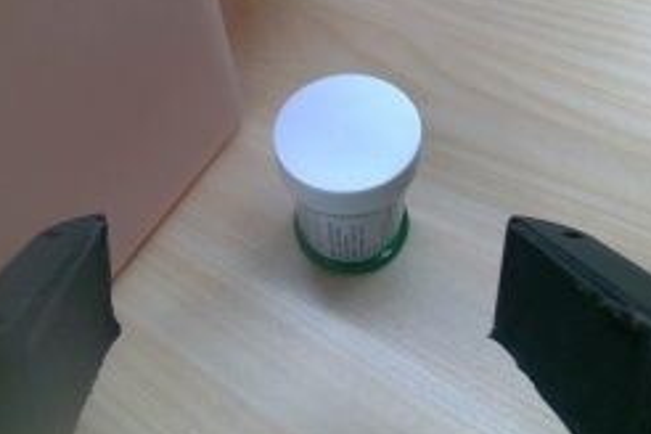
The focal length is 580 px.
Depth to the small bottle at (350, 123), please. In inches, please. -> 6.2
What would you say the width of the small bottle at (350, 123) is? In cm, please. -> 3.5
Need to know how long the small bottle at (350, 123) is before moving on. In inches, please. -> 2.5
